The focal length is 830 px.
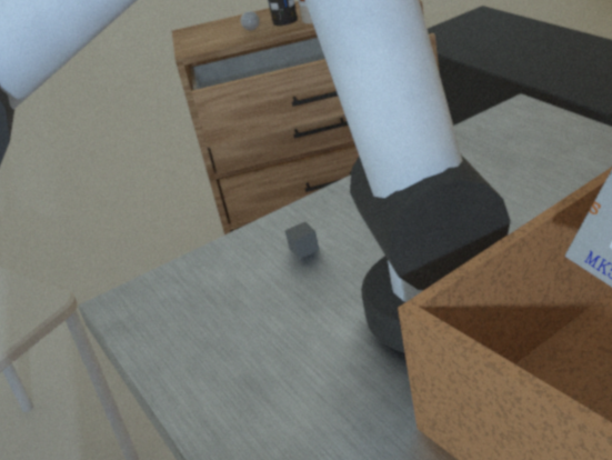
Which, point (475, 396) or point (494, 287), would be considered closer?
point (475, 396)

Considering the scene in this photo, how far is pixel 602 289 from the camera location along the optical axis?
718mm

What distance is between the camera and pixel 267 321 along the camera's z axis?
0.787 m

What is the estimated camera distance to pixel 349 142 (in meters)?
2.004

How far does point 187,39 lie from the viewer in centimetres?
192.9

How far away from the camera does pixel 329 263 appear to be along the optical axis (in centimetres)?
84.7

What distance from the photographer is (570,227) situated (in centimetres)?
65.4

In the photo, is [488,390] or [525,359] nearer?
[488,390]

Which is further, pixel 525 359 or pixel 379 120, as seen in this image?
pixel 525 359

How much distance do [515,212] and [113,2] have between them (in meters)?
0.490

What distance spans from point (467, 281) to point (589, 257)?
9.6 cm

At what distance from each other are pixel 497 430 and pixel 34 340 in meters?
1.214

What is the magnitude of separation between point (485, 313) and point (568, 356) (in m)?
0.097

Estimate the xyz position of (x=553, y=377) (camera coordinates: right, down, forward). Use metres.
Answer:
(0.196, 0.116, 0.656)

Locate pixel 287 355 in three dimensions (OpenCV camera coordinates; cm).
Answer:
(-1.7, 11.1, 74.2)

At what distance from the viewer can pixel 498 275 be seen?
2.029ft

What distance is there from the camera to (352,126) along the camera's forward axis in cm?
63.2
